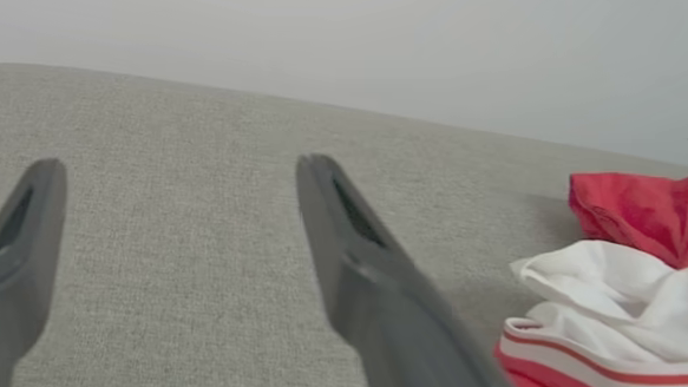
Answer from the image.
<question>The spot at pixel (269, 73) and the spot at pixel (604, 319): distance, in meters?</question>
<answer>0.439 meters</answer>
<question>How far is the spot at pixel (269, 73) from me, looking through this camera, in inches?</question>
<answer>25.2 inches</answer>
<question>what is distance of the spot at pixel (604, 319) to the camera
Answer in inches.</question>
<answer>11.1 inches</answer>
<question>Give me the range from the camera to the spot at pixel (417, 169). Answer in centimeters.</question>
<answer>42.7 centimeters</answer>
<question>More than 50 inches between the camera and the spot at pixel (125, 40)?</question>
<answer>no</answer>
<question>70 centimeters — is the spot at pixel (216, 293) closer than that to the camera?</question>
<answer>yes</answer>
